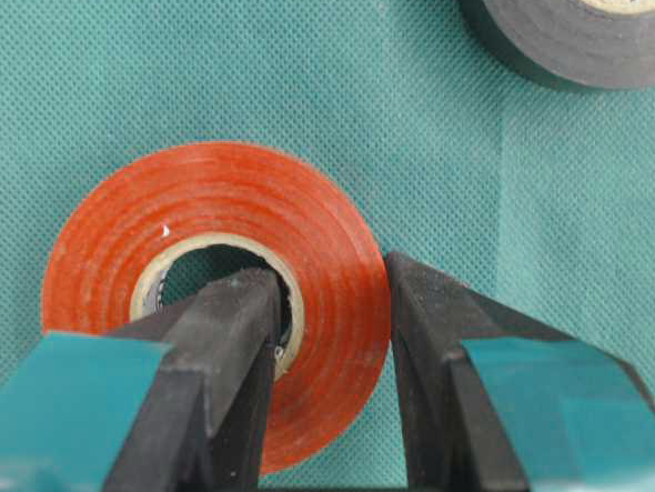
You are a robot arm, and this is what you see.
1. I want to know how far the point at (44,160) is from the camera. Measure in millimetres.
161 millimetres
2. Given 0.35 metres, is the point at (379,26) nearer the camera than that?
Yes
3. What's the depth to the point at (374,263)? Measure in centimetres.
14.1 centimetres
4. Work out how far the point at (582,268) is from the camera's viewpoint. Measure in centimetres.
17.0 centimetres
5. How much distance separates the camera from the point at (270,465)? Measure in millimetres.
149 millimetres
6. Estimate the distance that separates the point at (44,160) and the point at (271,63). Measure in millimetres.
56 millimetres
